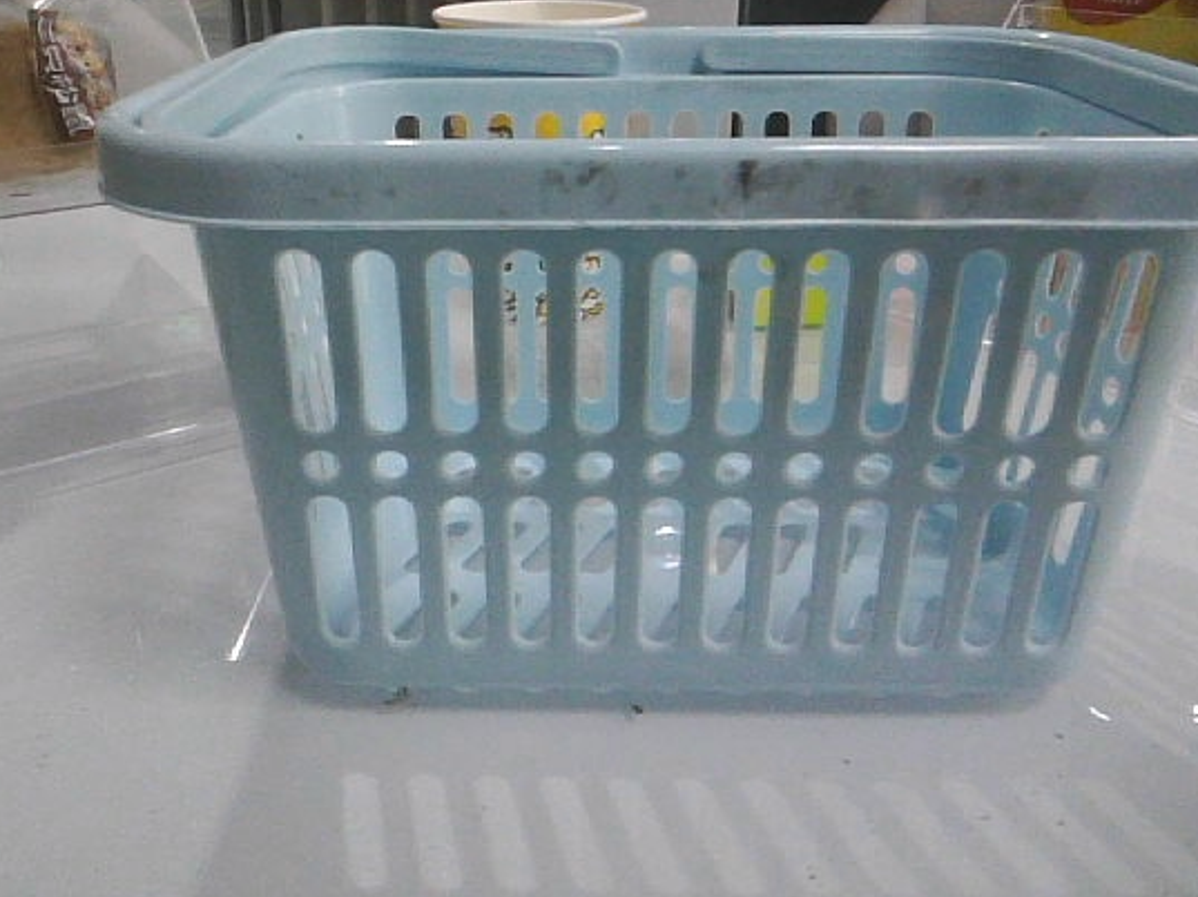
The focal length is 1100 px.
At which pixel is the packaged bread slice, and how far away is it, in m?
(21, 65), 0.532 m
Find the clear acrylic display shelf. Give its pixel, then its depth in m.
(36, 353), 0.616 m
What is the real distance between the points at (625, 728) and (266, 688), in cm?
11.8
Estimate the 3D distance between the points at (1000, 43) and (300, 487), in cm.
32.2
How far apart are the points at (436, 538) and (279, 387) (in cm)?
6.2
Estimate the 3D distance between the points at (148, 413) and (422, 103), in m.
0.214
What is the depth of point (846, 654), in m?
0.331
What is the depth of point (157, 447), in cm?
51.4
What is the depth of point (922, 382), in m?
0.288
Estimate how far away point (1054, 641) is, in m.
0.331
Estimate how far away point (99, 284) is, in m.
0.728
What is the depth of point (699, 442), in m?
0.298
